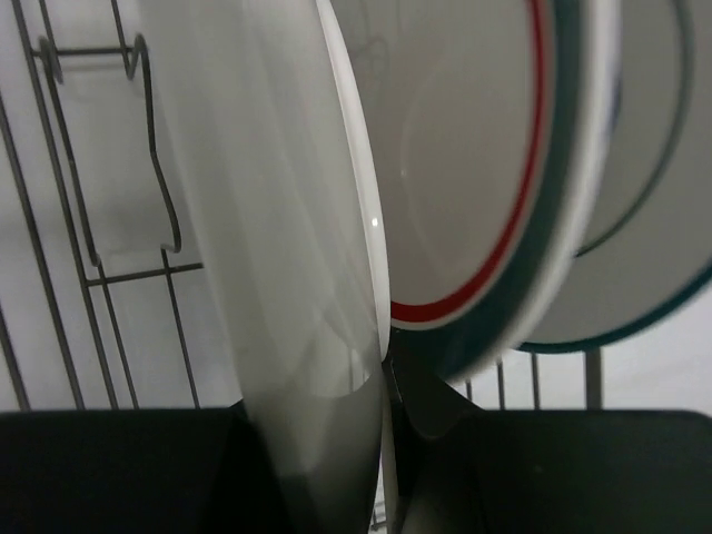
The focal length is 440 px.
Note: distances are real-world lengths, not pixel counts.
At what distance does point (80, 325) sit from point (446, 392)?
0.234m

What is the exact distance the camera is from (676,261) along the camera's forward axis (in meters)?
0.140

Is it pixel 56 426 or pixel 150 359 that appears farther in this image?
pixel 150 359

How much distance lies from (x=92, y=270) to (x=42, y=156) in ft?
0.212

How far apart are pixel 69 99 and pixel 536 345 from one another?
0.261 metres

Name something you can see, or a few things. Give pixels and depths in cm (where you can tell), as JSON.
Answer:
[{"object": "white round plate", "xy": [278, 223]}, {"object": "teal-rimmed plate", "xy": [656, 223], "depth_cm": 14.4}]

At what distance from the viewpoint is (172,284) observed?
0.250 meters

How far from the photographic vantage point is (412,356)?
0.109 meters

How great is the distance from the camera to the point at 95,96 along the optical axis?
0.230 metres

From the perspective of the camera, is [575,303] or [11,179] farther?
[11,179]

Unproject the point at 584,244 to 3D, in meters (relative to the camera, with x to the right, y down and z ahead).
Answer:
(0.083, -0.011, 0.164)

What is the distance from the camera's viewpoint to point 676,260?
140 mm

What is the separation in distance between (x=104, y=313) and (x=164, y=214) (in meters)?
0.065

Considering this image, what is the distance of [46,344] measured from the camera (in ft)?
0.788

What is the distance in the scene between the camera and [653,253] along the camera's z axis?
0.146 metres

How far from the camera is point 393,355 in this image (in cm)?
11.0

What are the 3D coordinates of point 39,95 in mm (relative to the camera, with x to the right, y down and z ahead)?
(-168, -92, 224)

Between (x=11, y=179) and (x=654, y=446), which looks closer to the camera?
(x=654, y=446)
